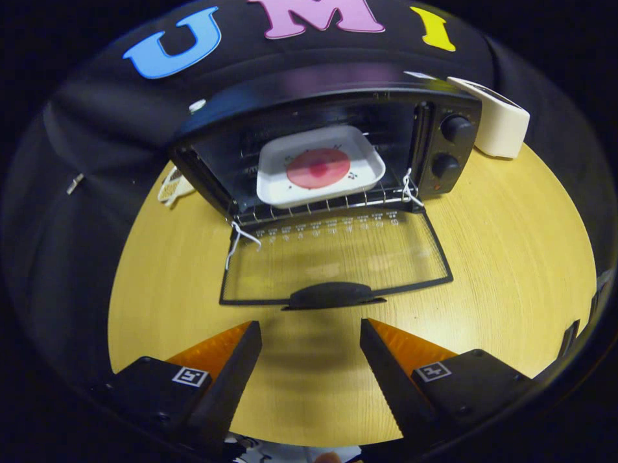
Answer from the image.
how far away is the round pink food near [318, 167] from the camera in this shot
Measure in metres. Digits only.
0.242
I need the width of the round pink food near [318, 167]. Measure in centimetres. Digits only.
7.8
